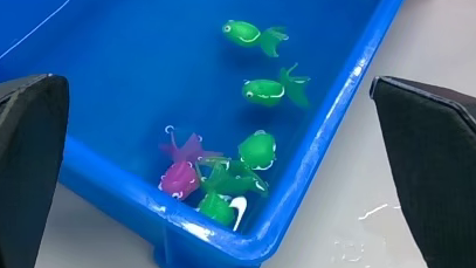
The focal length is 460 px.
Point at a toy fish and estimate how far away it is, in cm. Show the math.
Pixel: (240, 32)
Opposite edges: (225, 34), (279, 42)
Size in pixels = sqrt((279 - 225)^2 + (42 - 34)^2) = 55 px
Physical size ≈ 3.4 cm
Depth = focal length * physical size / size in pixels = 460 * 3.4 / 55 = 28.4 cm
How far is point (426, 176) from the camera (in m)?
0.079
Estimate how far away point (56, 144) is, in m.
0.092
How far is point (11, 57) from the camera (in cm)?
26.8
